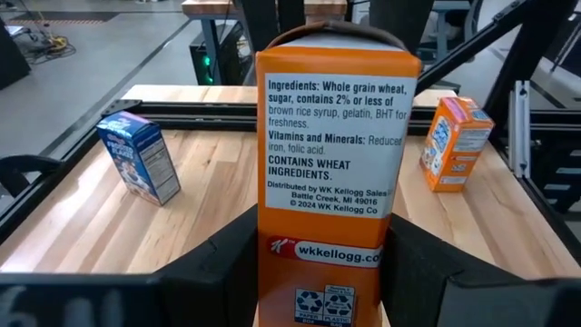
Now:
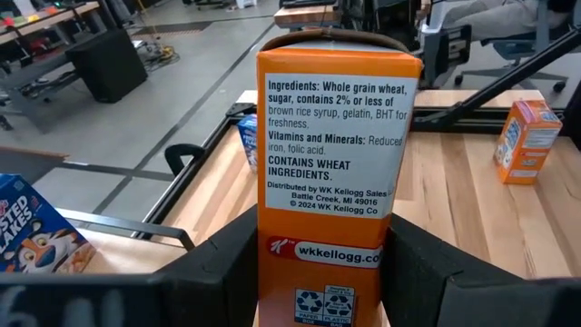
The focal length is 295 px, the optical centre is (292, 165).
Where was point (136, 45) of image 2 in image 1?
[14, 32]
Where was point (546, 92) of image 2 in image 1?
hidden
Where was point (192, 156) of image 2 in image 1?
[38, 172]
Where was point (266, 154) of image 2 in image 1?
moved
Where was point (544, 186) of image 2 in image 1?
[472, 194]
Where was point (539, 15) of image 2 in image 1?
[439, 27]
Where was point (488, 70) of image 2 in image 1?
hidden
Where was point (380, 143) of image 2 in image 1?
moved
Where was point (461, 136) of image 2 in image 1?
hidden
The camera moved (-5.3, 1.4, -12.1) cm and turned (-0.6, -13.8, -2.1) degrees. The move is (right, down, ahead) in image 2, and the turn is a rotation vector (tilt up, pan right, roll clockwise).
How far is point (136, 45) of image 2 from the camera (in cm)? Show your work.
In image 1: (14, 32)
Lens distortion: small
Without the rotation = (14, 32) rotated by (0.6, 13.8, 2.1) degrees = (128, 43)
Shift in x = 128 − 136 = -8 px, too small to triangulate
Estimated depth ≈ 417.4 cm
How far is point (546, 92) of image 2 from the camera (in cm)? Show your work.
In image 1: hidden, so can't triangulate
Estimated depth ≈ 206.4 cm
